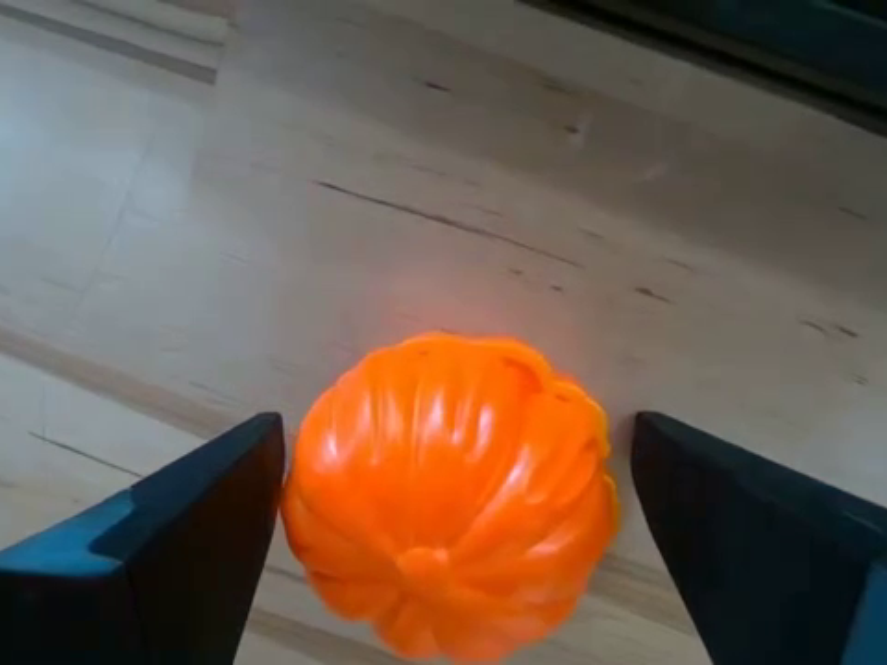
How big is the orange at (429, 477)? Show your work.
Actual size ≈ 5.0 cm
Opposite edges: (314, 403), (586, 579)
Apparent size = √((586 - 314)² + (579 - 403)²) = 324 px
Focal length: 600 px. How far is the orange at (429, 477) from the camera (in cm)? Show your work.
Depth = focal length × actual size / apparent size = 600 × 5.0 / 324 = 9.3 cm
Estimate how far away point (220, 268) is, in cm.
11.3
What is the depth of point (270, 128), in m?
0.104
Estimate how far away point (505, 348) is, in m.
0.099
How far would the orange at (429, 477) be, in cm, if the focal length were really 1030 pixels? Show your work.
Depth = focal length × actual size / apparent size = 1030 × 5.0 / 324 = 15.9 cm
